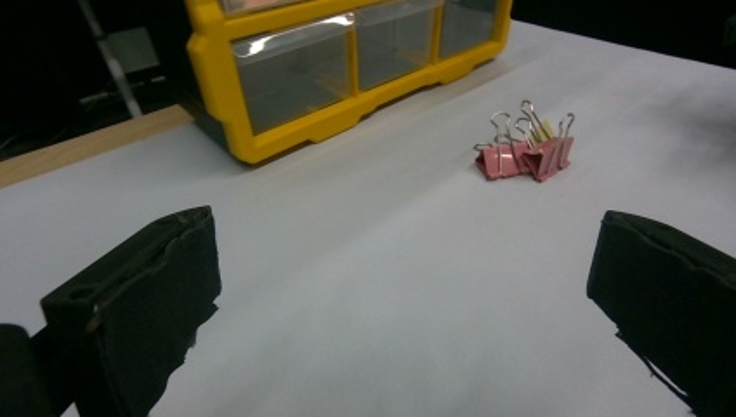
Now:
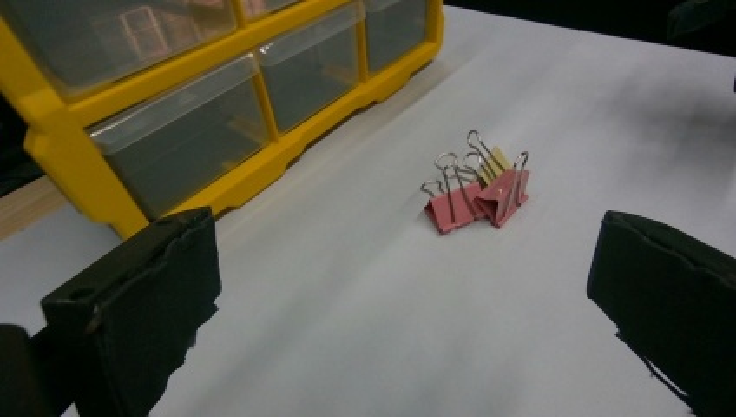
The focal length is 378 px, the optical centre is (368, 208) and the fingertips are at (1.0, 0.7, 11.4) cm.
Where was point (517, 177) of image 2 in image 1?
[561, 140]
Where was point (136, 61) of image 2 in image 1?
out of view
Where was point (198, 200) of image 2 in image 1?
[284, 129]
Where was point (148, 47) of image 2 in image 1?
out of view
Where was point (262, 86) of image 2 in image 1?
[354, 42]
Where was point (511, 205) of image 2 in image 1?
[553, 167]
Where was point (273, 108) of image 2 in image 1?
[358, 65]
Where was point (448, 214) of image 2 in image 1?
[496, 164]
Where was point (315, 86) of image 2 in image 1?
[389, 63]
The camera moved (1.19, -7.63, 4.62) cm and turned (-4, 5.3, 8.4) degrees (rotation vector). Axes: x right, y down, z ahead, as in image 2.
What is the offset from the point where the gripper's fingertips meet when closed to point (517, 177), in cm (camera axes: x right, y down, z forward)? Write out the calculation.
In image 1: (561, 140)
Lens distortion: small
With the camera's turn undone = (561, 140) rotated by (4, -5.3, -8.4) degrees = (508, 91)
Parallax in y = 91 - 177 = -86 px
Pixels from centre = 91 - 208 = -117 px
Depth = (focal length * move down - pixels from centre * move ahead) / parallax = (378 * (-7.63) - (-117) * 4.62) / (-86) = (-2884.14 - (-540.54)) / (-86) = -2343.6 / (-86) = 27.3 cm
Right of the camera = (x - centre x) * depth / focal length = (517 - 368) * 27.3 / 378 = 10.8 cm
Down from the camera = (y - centre y) * depth / focal length = (177 - 208) * 27.3 / 378 = -2.2 cm
Offset = (right, down, depth) - fingertips = (10.8, -2.2, 27.3) - (1.0, 0.7, 11.4) = (9.8, -2.9, 15.9) cm
Would the fingertips close on that exact spot? no
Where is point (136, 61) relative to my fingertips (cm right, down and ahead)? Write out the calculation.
In image 1: out of view, so can't triangulate
Depth by eye: about 21.1 cm
Right of the camera: about -13.1 cm
Down from the camera: about -8.3 cm
Offset = (right, down, depth) - fingertips = (-13.1, -8.3, 21.1) - (1.0, 0.7, 11.4) = (-14.1, -9.0, 9.7) cm
Would the fingertips close on that exact spot? no
